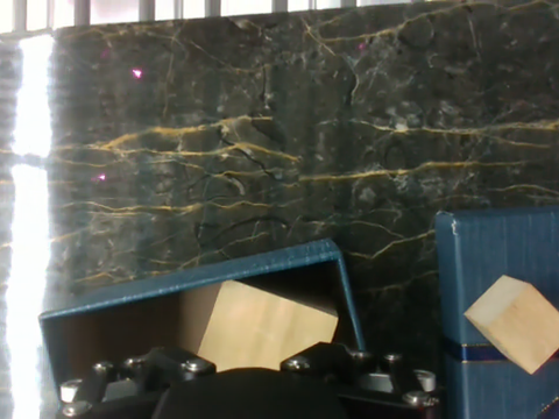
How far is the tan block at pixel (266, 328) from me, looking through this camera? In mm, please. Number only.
251
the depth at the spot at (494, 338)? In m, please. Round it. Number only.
0.24
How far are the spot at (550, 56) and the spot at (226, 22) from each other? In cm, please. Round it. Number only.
18
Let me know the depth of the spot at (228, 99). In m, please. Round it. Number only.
0.31
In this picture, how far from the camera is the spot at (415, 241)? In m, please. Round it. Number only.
0.30
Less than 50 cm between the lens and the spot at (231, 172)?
Yep
